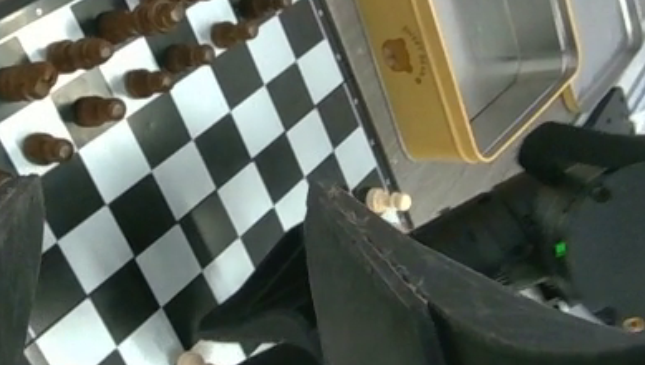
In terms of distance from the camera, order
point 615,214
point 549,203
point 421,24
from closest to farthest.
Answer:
1. point 615,214
2. point 549,203
3. point 421,24

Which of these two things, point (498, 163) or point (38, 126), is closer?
point (38, 126)

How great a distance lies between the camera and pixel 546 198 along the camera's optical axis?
0.284 m

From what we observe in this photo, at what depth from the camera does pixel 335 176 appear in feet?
1.557

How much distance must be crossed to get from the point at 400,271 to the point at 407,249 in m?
0.010

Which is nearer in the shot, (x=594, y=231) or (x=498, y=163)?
(x=594, y=231)

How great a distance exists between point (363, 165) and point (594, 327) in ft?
1.355

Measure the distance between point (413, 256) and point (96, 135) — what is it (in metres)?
0.269

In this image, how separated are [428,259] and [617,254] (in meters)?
0.146

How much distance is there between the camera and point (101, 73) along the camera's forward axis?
1.126ft

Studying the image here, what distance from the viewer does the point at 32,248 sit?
13.5cm

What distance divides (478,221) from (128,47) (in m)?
0.187

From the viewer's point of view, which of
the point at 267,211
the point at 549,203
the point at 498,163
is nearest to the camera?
the point at 549,203

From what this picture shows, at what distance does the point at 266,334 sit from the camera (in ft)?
1.068

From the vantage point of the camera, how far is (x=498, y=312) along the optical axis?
8.7cm

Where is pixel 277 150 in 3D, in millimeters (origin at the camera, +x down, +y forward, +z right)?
(-20, 435, -28)

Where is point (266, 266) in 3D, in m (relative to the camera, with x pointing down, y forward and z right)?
(0.042, 0.368, -0.029)

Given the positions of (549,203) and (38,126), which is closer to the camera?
(549,203)

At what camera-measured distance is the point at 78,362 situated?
0.342 metres

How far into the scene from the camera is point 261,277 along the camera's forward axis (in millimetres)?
367

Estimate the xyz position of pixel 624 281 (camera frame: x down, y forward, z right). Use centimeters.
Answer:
(2.8, 23.4, 8.6)

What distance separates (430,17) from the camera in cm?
48.1

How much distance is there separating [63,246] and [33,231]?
0.691 feet
